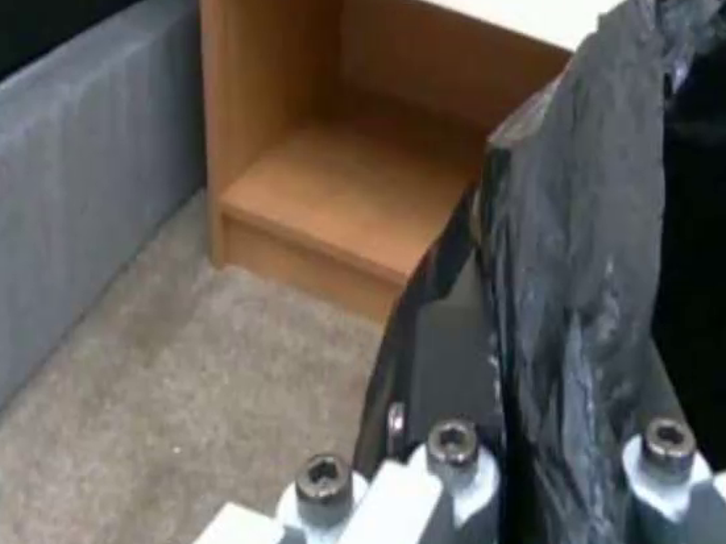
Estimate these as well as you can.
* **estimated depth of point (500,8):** 19.9 in
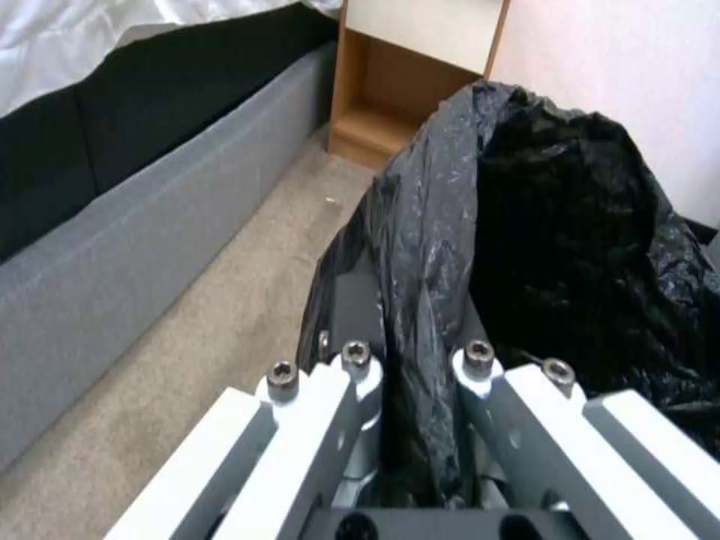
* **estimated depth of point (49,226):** 16.6 in
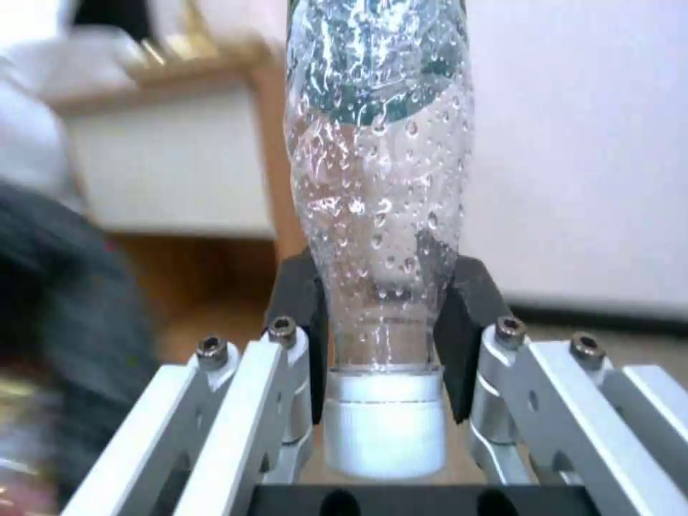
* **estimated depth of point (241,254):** 35.6 in
